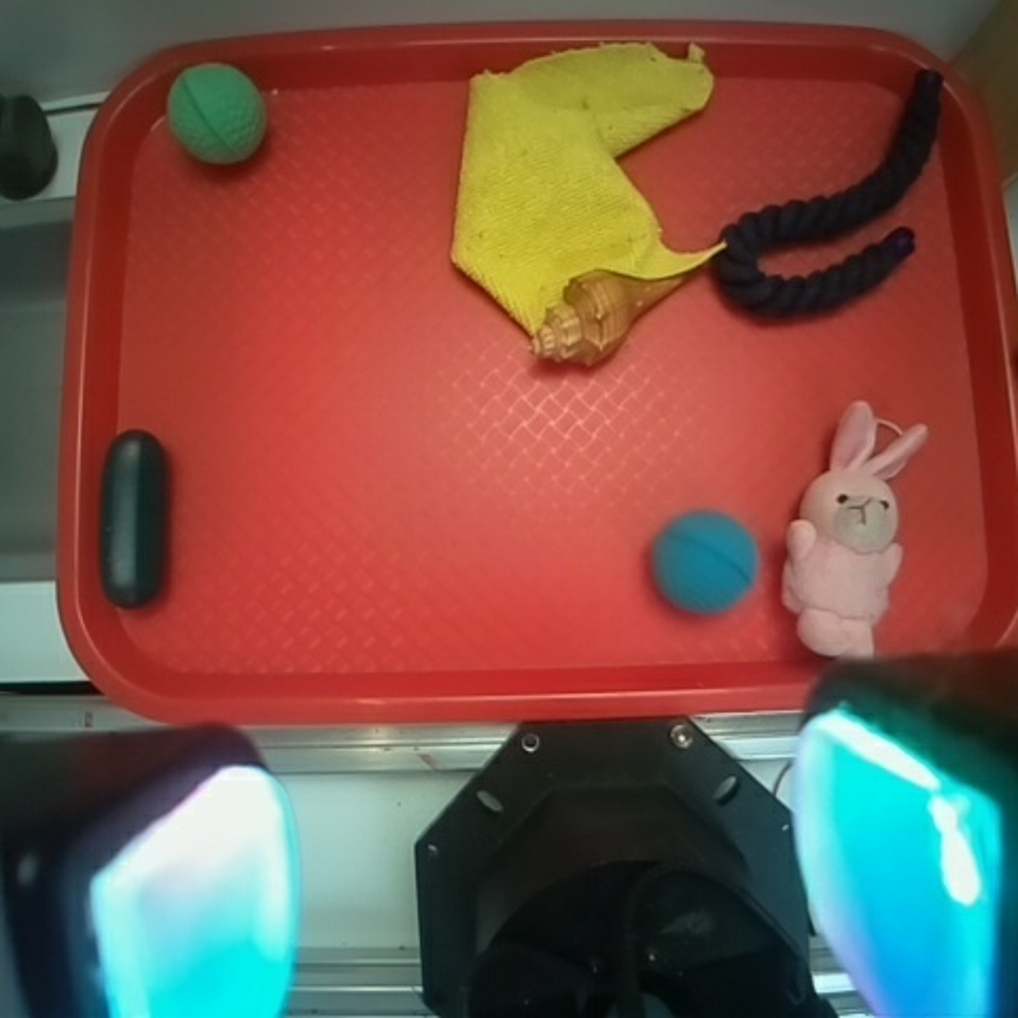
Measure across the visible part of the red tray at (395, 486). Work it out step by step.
Actual size: about 42.0 cm
Edge pixels: (65, 383), (1017, 360)
Apparent size = sqrt((1017 - 65)^2 + (383 - 360)^2) = 952 px
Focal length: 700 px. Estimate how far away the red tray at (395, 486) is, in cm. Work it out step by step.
Depth = focal length * actual size / apparent size = 700 * 42.0 / 952 = 30.9 cm
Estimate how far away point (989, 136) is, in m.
0.301
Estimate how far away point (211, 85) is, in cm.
28.9
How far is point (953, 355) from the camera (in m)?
0.313
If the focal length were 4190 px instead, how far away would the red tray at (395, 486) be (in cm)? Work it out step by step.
Depth = focal length * actual size / apparent size = 4190 * 42.0 / 952 = 184.9 cm
